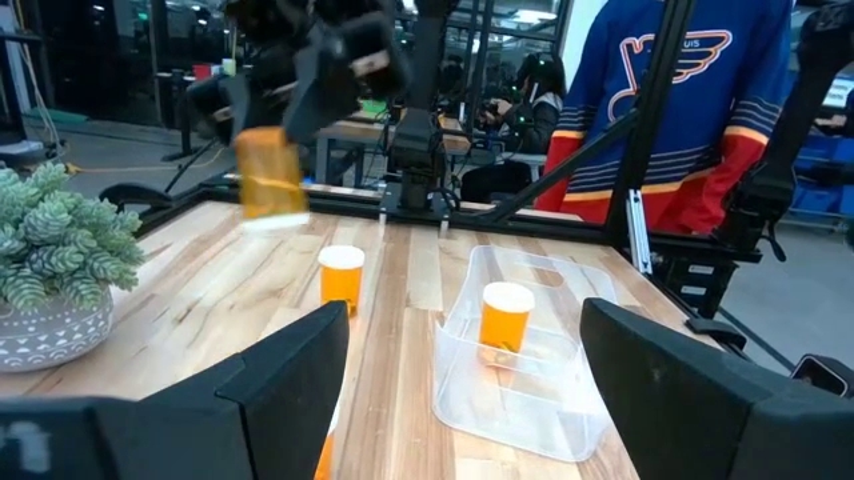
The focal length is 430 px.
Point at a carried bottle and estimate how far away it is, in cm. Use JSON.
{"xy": [271, 174], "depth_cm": 28.6}
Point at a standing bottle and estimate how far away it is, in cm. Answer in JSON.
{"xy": [342, 278], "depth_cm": 43.9}
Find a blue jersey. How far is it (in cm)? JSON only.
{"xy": [694, 108], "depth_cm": 81.7}
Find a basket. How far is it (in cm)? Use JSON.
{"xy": [535, 387], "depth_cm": 38.4}
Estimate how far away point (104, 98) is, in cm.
381.1
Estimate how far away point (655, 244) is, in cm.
79.8
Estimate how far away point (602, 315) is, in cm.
9.5
